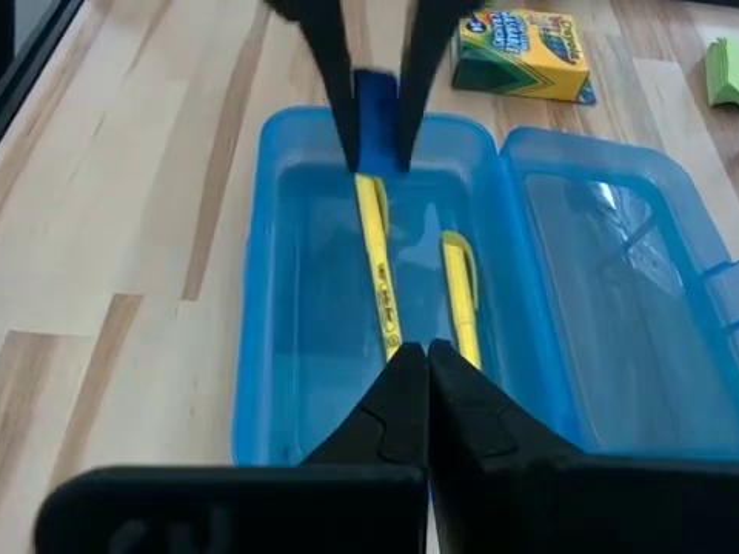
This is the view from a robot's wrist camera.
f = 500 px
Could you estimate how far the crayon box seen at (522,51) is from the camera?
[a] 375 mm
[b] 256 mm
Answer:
a
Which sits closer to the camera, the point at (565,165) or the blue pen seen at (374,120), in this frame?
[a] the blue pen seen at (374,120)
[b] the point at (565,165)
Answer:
a
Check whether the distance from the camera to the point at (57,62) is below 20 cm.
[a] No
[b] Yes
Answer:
a
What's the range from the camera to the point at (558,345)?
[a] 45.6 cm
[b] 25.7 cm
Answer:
b
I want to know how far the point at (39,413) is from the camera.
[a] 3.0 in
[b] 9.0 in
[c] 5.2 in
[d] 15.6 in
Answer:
b
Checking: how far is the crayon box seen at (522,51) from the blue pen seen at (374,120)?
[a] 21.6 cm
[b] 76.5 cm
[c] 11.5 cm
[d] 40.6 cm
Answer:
a
